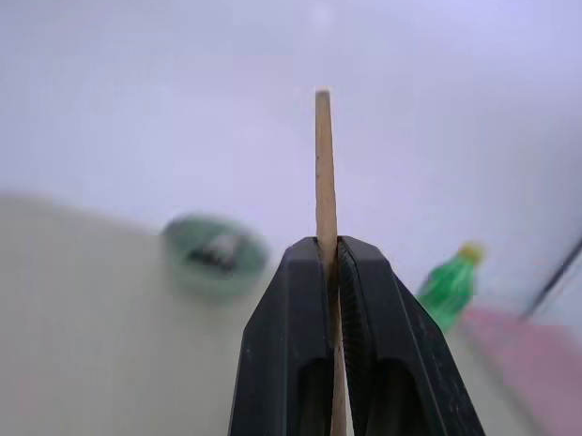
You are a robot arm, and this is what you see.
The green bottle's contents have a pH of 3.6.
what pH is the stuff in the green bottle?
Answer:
pH 3.6
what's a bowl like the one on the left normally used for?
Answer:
Holding food or small items
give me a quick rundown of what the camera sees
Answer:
A dark gripper is holding a thin, light wooden stick upright in the foreground. Behind it, out of focus, are a pale green bowl with something dark and grey in it, a green bottle with a yellow cap and a pink area at the right. The background is a plain pale surface.
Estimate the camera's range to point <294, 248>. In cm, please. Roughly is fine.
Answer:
Around 8 cm.
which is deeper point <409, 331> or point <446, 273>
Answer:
Point <446, 273>.
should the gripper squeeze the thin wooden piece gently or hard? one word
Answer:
Gently
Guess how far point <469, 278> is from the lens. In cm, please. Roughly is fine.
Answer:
Around 46 cm.
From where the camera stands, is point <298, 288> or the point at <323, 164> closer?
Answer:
Point <298, 288>.
